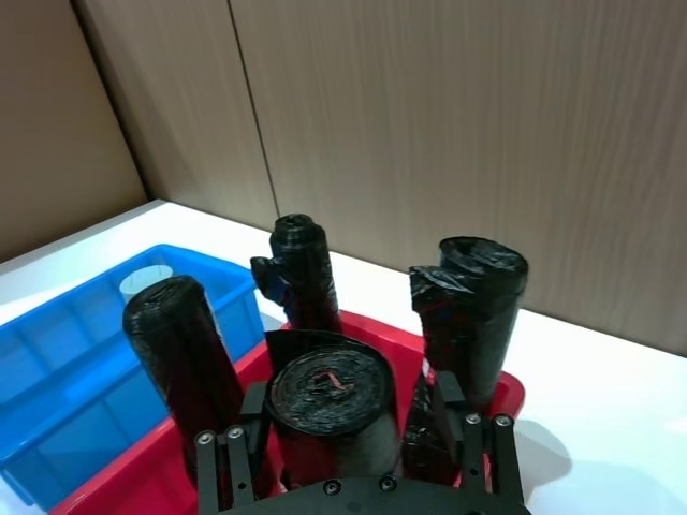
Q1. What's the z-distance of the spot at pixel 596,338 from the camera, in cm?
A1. 37 cm.

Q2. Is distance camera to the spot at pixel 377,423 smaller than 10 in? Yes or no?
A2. Yes.

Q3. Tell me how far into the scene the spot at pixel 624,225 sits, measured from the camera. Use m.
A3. 0.33 m.

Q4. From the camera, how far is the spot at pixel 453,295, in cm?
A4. 20 cm.

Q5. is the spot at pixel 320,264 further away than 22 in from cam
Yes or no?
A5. No.

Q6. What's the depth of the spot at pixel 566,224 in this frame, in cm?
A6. 36 cm.

